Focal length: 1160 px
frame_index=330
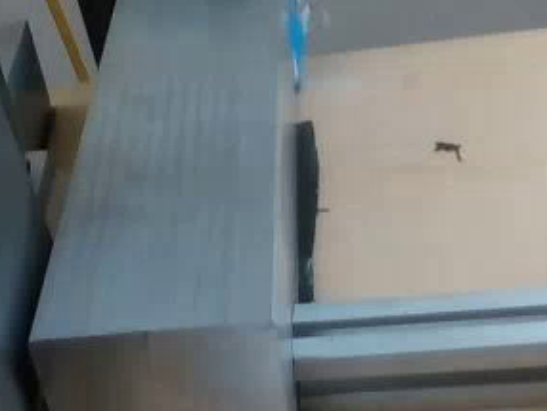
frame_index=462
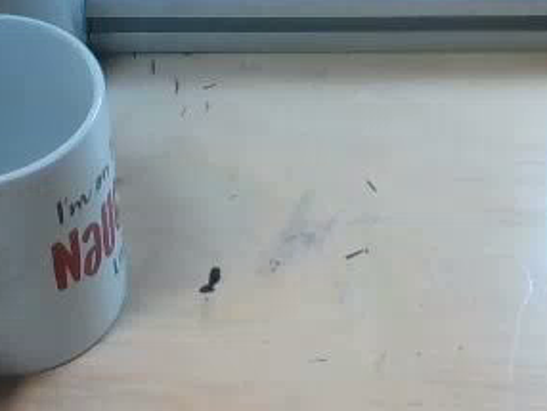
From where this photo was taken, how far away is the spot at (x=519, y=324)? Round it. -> 43 centimeters
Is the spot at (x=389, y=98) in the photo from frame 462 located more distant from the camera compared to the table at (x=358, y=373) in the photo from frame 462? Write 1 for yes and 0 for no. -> 1
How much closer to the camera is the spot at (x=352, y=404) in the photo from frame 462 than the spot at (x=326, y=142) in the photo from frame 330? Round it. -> 18 centimeters
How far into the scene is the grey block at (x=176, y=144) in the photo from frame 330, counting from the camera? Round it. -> 44 centimeters
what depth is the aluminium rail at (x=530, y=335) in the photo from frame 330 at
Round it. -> 41 centimeters
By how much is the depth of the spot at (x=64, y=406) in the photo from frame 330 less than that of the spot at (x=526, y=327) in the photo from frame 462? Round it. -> 6 centimeters
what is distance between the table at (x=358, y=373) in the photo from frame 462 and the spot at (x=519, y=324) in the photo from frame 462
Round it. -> 6 centimeters
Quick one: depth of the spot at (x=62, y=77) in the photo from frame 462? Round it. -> 39 centimeters
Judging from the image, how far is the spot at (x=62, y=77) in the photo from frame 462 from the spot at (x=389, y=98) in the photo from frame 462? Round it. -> 17 centimeters
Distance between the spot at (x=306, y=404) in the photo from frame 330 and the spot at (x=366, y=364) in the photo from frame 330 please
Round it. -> 3 centimeters
